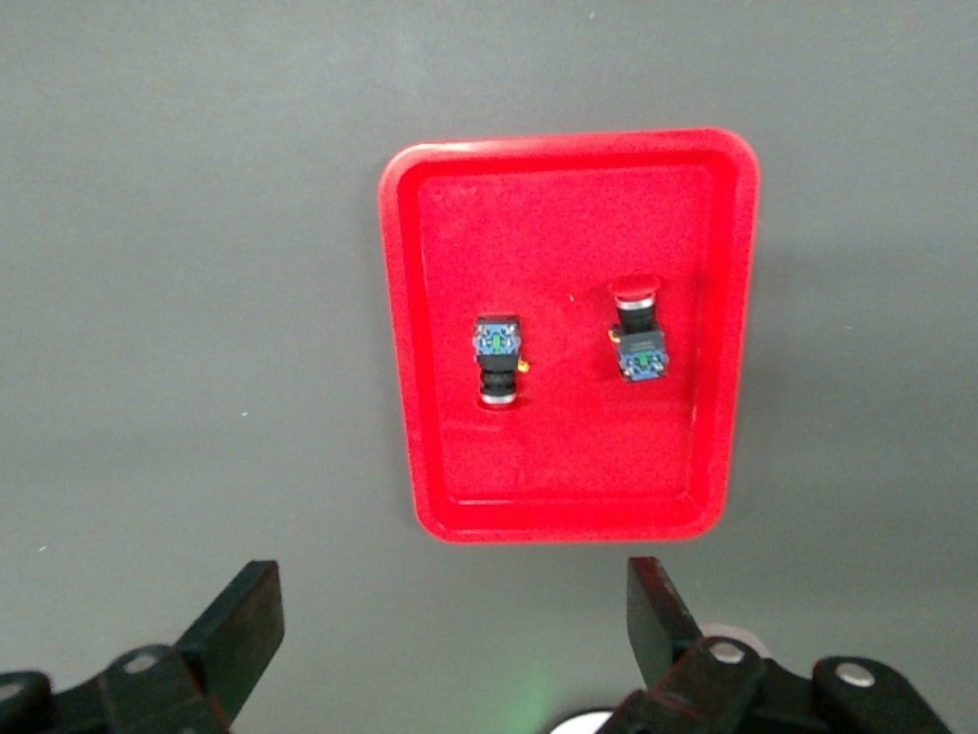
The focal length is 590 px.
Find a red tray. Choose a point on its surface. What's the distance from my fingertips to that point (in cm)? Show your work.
Where the fingertips would meet: pixel (456, 597), depth ≈ 16.4 cm
Red tray: pixel (521, 228), depth ≈ 45.0 cm
Ahead = object depth - fingertip depth = 45.0 - 16.4 = 28.6 cm
Right of the fingertips ≈ 3.2 cm
Down from the fingertips ≈ -17.2 cm
Distance = sqrt(ahead^2 + right^2 + down^2) = sqrt(28.6^2 + 3.2^2 + (-17.2)^2) = 33.5 cm
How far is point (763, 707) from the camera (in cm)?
9.8
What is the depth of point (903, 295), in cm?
45.7
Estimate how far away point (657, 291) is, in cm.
46.2
